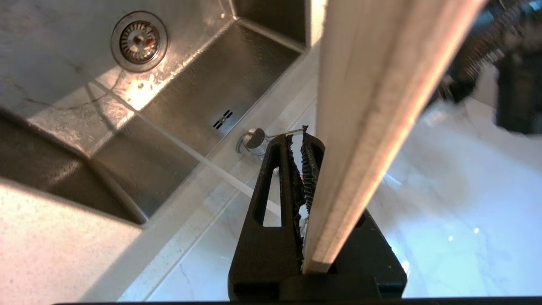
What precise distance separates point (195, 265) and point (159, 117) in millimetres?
319

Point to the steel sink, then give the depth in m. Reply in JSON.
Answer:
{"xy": [198, 97], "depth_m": 0.597}

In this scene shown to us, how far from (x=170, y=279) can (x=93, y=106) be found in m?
0.369

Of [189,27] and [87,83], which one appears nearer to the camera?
[87,83]

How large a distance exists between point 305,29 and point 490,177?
1.640ft

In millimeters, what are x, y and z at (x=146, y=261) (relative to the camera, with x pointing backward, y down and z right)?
(-532, 215, -246)

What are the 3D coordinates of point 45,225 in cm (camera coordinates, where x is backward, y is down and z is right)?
(-31.1, 8.5, -26.1)

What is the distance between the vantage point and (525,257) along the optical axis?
0.491m

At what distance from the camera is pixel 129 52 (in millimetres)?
513

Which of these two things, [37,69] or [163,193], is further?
[163,193]

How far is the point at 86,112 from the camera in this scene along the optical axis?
503 millimetres

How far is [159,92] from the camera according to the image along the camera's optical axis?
0.605 m

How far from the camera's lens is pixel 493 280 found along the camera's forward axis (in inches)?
19.01

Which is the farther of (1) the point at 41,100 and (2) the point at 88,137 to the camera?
(2) the point at 88,137

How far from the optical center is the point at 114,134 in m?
0.569

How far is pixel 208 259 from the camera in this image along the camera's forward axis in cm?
55.2

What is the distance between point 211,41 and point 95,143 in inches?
13.43

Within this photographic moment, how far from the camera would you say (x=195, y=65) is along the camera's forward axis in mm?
630
